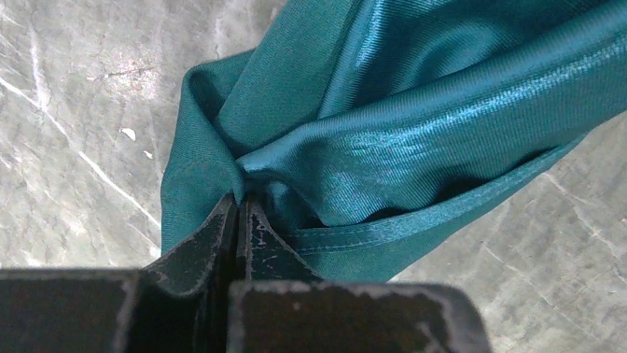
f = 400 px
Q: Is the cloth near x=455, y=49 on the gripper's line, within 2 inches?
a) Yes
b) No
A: b
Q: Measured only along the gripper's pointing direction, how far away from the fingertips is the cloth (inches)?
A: 0.5 inches
